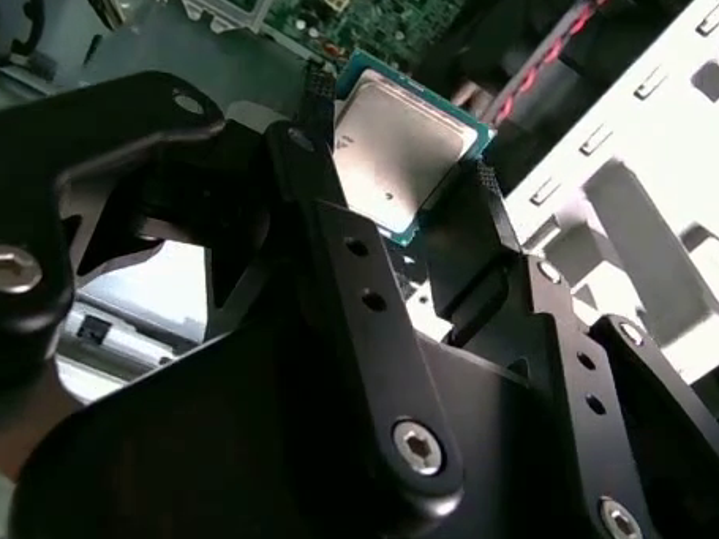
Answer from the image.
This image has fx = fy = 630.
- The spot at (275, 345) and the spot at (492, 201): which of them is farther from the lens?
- The spot at (492, 201).
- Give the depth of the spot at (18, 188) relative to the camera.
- 7.4 centimeters.
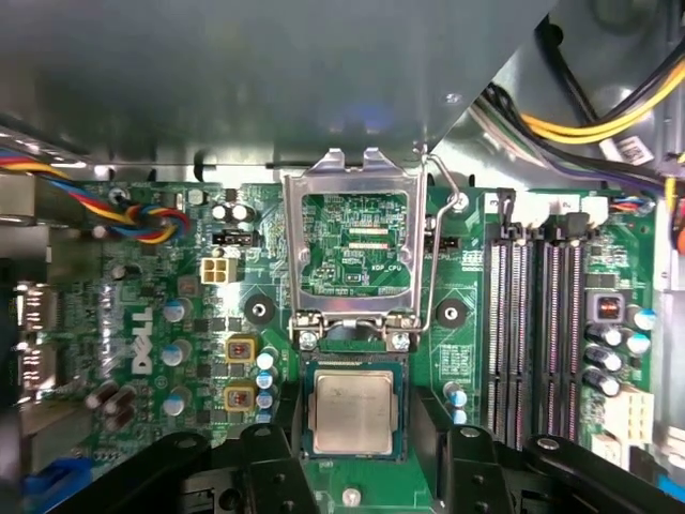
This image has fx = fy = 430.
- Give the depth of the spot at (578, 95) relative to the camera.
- 17.1 centimeters.
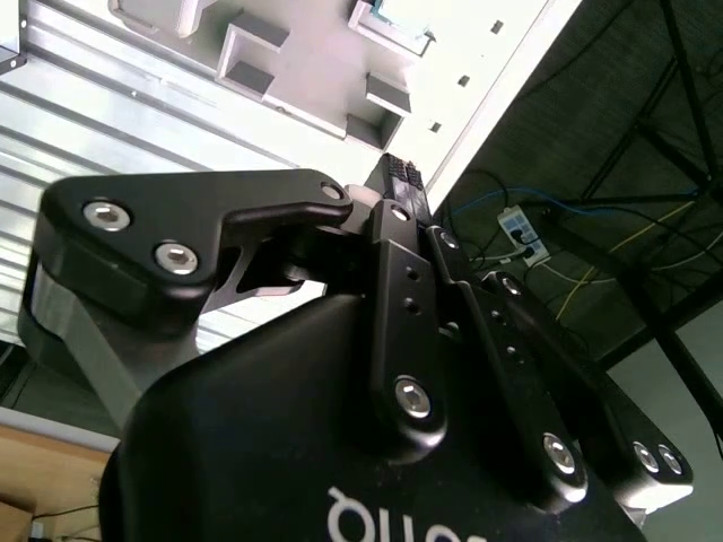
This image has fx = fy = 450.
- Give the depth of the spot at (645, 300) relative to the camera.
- 128.9 centimeters.
